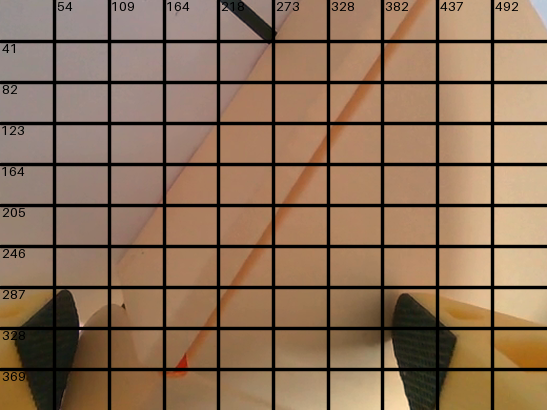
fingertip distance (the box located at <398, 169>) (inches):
2
